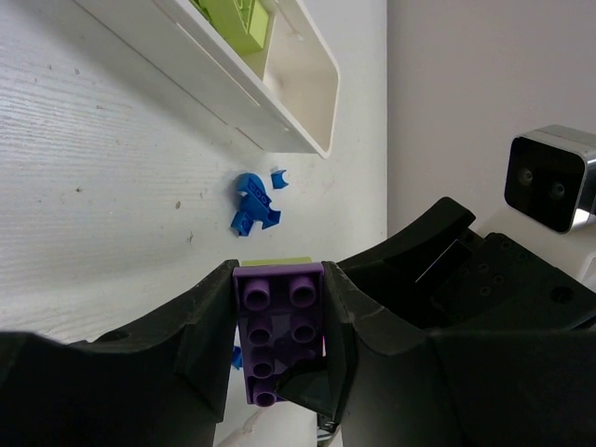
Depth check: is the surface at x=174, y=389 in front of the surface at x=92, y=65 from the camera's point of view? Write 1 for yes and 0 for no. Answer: 1
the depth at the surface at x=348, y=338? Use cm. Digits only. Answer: 7.8
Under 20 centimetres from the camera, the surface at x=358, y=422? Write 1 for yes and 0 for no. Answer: 1
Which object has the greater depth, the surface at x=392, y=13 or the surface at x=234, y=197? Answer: surface at x=392, y=13
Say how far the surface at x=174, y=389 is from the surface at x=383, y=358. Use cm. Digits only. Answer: 4.0
